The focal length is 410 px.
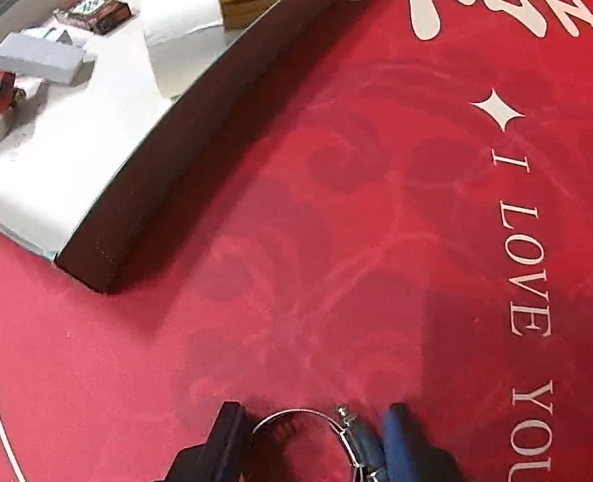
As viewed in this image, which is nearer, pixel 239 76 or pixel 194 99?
pixel 194 99

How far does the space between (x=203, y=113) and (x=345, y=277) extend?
0.269ft

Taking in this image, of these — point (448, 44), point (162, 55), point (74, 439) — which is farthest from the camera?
point (448, 44)

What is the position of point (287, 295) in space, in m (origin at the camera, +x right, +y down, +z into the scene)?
(-0.003, 0.018, 0.137)

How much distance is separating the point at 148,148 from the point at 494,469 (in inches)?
6.20

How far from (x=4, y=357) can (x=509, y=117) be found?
0.811 feet

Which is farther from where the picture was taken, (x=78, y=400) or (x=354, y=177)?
(x=354, y=177)

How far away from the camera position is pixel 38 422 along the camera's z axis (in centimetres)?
11.9

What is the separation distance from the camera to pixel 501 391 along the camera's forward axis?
0.397ft

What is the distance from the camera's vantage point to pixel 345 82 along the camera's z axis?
0.18m

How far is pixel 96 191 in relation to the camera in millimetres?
155

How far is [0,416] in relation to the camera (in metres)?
0.12

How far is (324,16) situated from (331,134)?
0.301 ft

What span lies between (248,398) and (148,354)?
38mm

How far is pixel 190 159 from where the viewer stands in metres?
0.16

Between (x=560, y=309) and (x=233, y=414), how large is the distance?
126 millimetres

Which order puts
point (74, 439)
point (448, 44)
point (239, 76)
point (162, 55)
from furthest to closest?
point (448, 44)
point (239, 76)
point (162, 55)
point (74, 439)

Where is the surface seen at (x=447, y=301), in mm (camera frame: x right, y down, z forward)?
(53, 20, 135)

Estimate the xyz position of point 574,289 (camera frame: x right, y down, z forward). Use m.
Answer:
(0.111, 0.015, 0.137)

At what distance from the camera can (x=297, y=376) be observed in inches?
4.95

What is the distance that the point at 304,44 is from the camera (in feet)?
0.64

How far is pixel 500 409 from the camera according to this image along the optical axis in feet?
0.39

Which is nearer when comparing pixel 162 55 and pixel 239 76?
pixel 162 55
